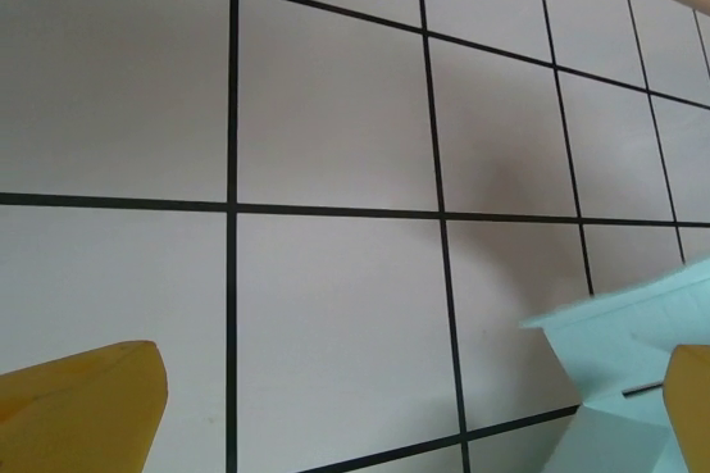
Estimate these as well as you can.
How far must I translate sideways so my jaws align with the tile located at (118, 113)?
left 4.2in

In the direction the gripper is pointing, how far off is the tile located at (118, 113)?
4.2in

The tile located at (118, 113) relative to the end effector axis, up/down, as seen from the wrist camera?
up 0.5in

